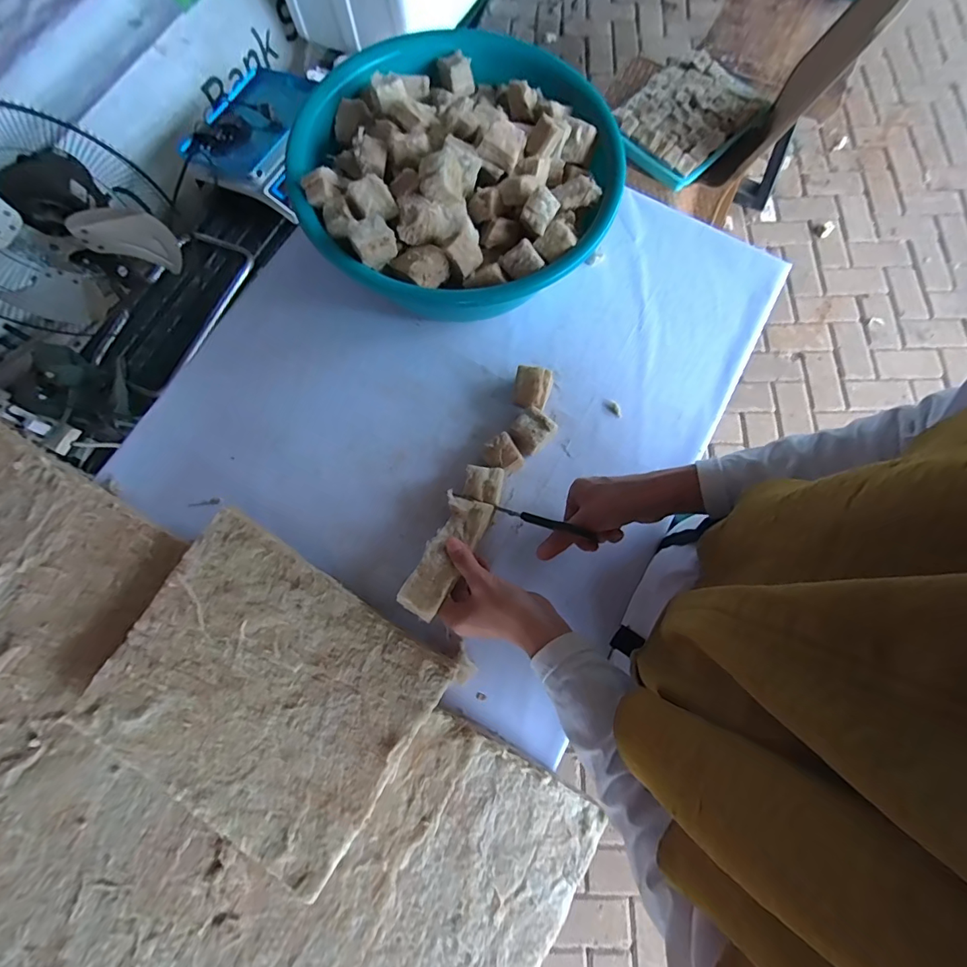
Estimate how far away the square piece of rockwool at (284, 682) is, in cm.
43.6
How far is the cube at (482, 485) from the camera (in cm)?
51.2
